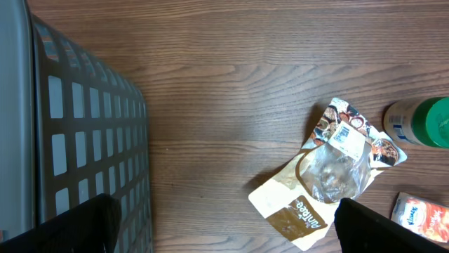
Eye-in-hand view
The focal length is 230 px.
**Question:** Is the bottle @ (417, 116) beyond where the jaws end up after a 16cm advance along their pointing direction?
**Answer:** Yes.

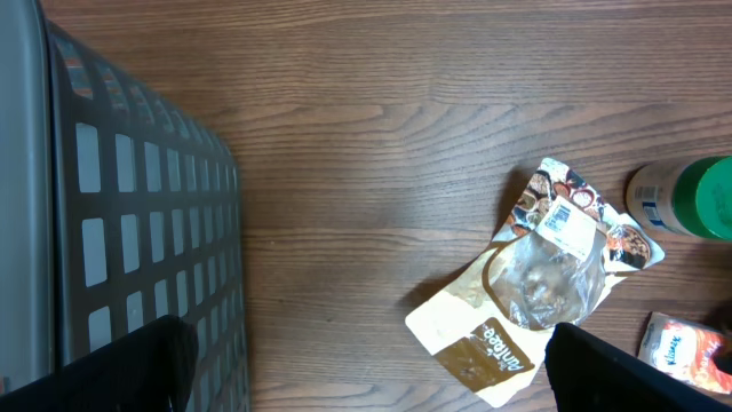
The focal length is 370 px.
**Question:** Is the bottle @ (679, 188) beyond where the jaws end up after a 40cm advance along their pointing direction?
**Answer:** No.

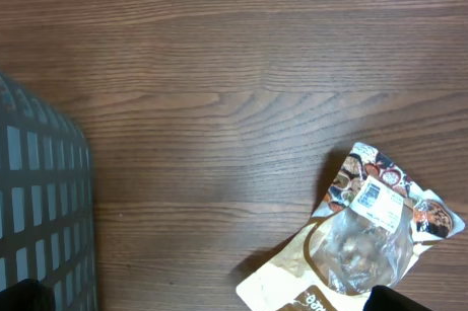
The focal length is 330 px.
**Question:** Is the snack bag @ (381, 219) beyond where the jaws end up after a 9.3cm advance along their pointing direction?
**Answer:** Yes.

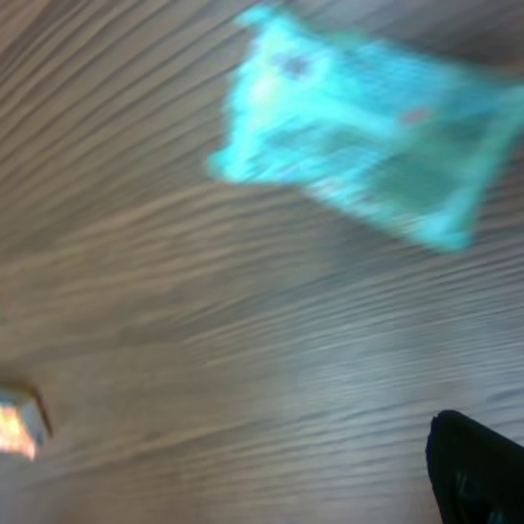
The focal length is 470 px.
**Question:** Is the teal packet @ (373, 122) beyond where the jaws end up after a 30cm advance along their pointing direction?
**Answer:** No.

